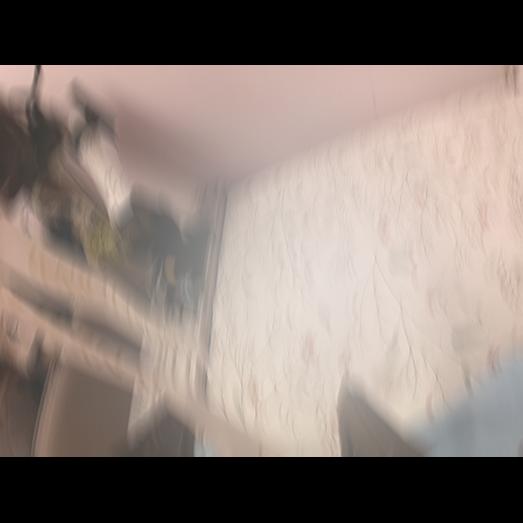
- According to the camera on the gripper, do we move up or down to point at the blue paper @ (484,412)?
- down
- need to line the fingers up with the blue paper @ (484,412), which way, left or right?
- right
